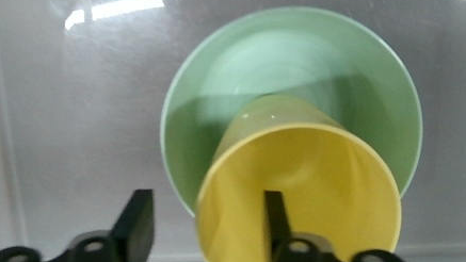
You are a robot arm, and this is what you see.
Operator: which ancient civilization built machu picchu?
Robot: machu picchu was built by the inca.
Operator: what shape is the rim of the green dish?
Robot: its rim is round.
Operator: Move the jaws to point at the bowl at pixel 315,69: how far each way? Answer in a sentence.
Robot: The sideways and vertical offset from the gripper's axis to the bowl at pixel 315,69 is 56 millimetres to the right and 58 millimetres up.
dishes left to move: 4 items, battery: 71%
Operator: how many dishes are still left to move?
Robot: there are 4 items left to move.
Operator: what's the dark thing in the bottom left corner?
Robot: that's part of the robot's gripper, one of its black fingers.
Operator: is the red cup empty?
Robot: there's no red cup here, but there is a yellow one and it looks empty apart from the gripper finger reaching over it.
